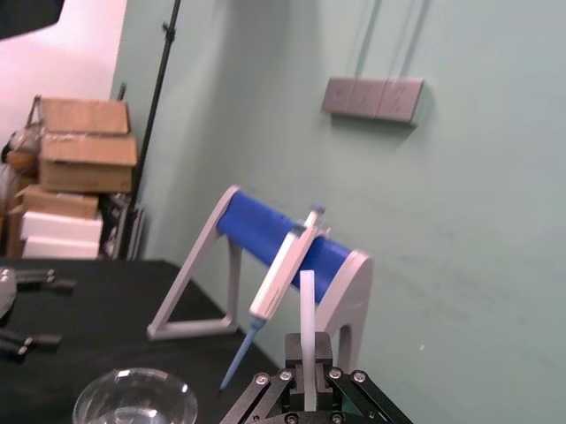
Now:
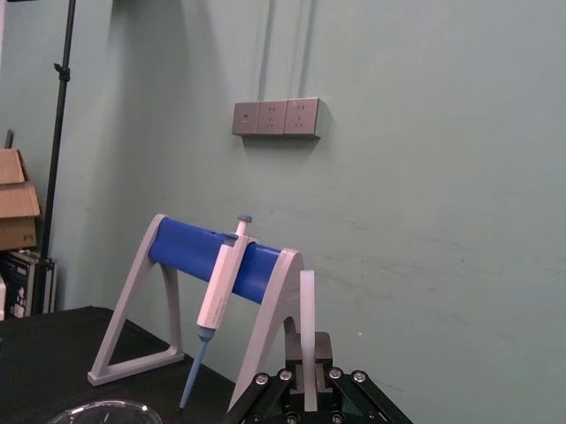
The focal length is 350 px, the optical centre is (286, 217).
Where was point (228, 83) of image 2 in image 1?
[326, 55]
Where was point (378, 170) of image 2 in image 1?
[480, 171]
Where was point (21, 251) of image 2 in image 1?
[118, 194]
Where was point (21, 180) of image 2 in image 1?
[125, 131]
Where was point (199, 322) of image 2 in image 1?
[252, 310]
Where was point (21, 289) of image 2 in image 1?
[114, 228]
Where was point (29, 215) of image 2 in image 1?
[127, 164]
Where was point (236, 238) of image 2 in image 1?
[304, 228]
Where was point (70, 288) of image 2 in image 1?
[152, 236]
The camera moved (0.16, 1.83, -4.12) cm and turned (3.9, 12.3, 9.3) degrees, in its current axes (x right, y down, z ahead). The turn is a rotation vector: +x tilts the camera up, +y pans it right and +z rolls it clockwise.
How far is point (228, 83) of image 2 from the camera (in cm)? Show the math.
Match in image 1: (326, 55)
Lens distortion: small
With the camera's turn undone = (326, 55) rotated by (-3.9, -12.3, -9.3) degrees = (227, 84)
Parallax in x = 227 - 228 = -1 px, too small to triangulate
Depth by eye ~ 102.7 cm
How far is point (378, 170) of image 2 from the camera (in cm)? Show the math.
Match in image 1: (480, 171)
Lens distortion: small
With the camera's turn undone = (480, 171) rotated by (-3.9, -12.3, -9.3) degrees = (383, 176)
Parallax in y = 176 - 170 = 6 px, too small to triangulate
Depth by eye ~ 75.6 cm
